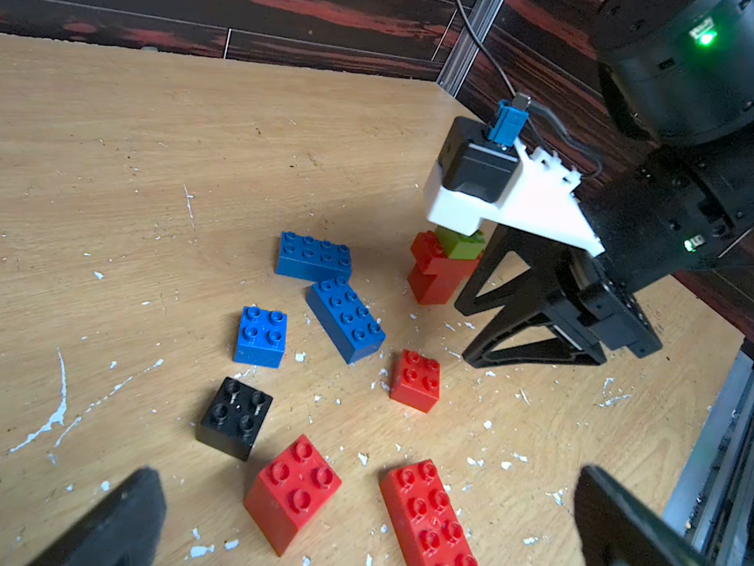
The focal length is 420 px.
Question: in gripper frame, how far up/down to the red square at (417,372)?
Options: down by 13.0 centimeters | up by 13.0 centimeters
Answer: down by 13.0 centimeters

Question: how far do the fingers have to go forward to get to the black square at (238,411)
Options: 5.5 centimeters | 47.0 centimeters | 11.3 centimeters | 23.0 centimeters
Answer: 11.3 centimeters

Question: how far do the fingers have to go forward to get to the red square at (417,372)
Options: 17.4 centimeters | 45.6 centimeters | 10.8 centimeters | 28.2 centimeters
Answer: 17.4 centimeters

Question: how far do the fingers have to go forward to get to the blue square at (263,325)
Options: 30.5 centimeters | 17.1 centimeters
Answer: 17.1 centimeters

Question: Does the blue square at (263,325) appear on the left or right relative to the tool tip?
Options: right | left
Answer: left

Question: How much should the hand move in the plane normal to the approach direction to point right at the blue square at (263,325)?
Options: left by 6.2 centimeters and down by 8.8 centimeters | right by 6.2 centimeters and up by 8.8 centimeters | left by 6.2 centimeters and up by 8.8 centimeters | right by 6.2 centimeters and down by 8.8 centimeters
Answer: left by 6.2 centimeters and down by 8.8 centimeters

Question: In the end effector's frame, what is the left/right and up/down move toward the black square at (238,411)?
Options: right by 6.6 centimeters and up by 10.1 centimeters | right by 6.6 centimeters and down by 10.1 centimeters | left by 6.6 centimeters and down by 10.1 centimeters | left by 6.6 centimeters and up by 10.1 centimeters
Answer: left by 6.6 centimeters and down by 10.1 centimeters

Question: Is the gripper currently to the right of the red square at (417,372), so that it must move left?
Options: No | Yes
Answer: No

